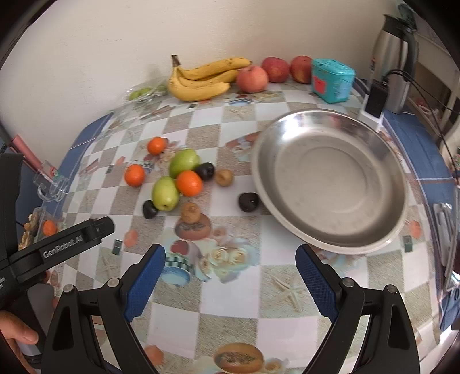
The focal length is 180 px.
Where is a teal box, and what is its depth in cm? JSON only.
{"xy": [333, 78], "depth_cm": 24.3}
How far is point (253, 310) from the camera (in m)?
0.162
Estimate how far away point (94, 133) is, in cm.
48.8
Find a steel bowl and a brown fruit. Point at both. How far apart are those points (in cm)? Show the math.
Steel bowl: pixel (325, 173), depth ≈ 22.5 cm
Brown fruit: pixel (224, 177), depth ≈ 22.9 cm
Gap across the image ≈ 14.4 cm
Depth gap = 22.9 - 22.5 = 0.4 cm
Straight-line distance = sqrt(gap across the image^2 + depth gap^2) = sqrt(14.4^2 + 0.4^2) = 14.4 cm
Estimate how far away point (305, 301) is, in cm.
15.4
